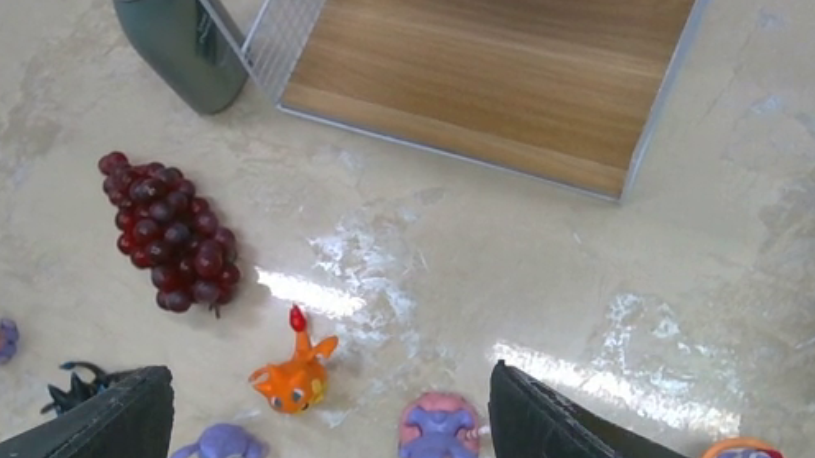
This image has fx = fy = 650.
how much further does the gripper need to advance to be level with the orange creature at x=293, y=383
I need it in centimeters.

16.3 cm.

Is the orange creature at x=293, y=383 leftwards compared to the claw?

Yes.

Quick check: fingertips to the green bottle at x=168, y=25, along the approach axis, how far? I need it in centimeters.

38.8 cm.

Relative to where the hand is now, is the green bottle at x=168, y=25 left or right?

Left.

